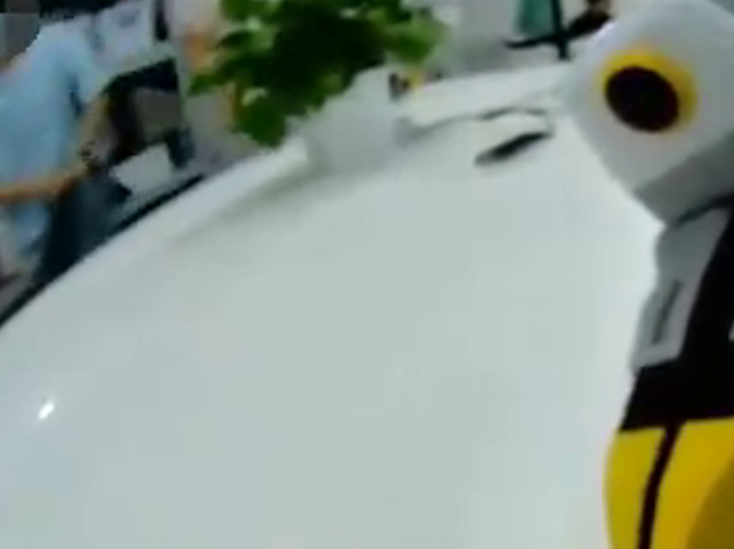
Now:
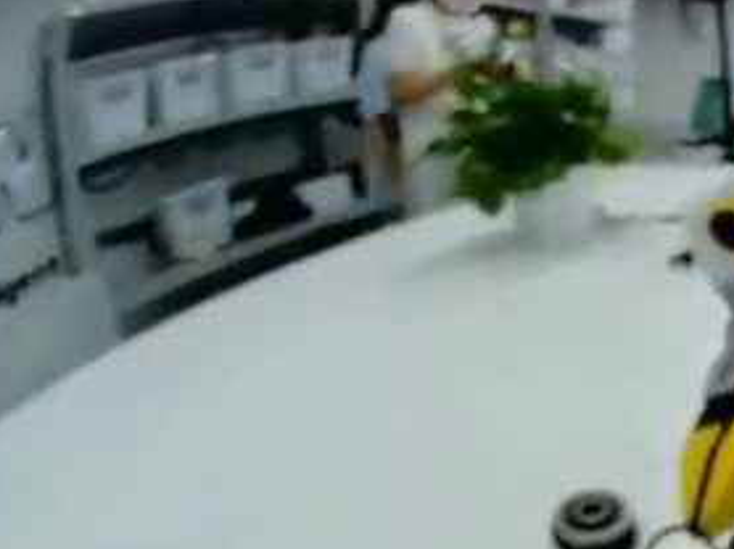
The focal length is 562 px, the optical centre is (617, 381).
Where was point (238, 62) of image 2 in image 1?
[37, 49]
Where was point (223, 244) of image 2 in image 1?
[45, 250]
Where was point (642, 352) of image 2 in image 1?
[436, 284]
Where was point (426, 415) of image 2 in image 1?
[155, 439]
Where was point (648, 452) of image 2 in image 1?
[433, 457]
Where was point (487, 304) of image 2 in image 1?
[257, 257]
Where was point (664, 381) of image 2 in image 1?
[462, 324]
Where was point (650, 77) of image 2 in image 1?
out of view
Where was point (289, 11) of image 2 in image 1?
out of view
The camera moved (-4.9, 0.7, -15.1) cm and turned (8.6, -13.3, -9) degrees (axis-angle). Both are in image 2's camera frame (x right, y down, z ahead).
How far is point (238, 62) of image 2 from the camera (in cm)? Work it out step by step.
In image 1: (37, 49)
Lens distortion: too large to triangulate
Depth by eye ≈ 152.8 cm
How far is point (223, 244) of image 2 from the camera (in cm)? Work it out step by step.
In image 1: (45, 250)
Lens distortion: too large to triangulate
Depth by eye ≈ 185.3 cm
